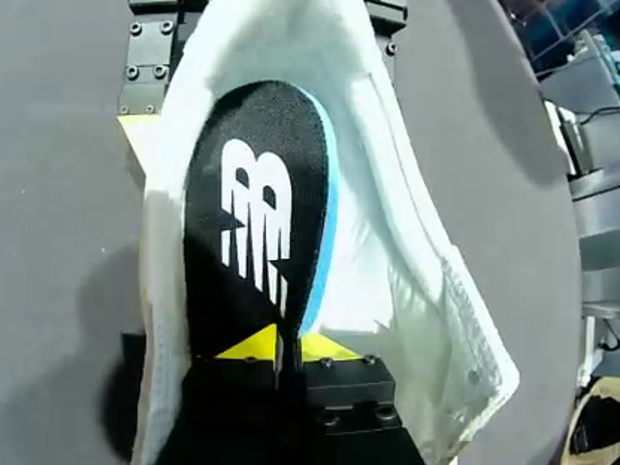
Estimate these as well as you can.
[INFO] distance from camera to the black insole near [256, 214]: 0.110 meters
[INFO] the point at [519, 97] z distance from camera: 0.259 meters
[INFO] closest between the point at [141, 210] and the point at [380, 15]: the point at [380, 15]
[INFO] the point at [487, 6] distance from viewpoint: 0.280 meters
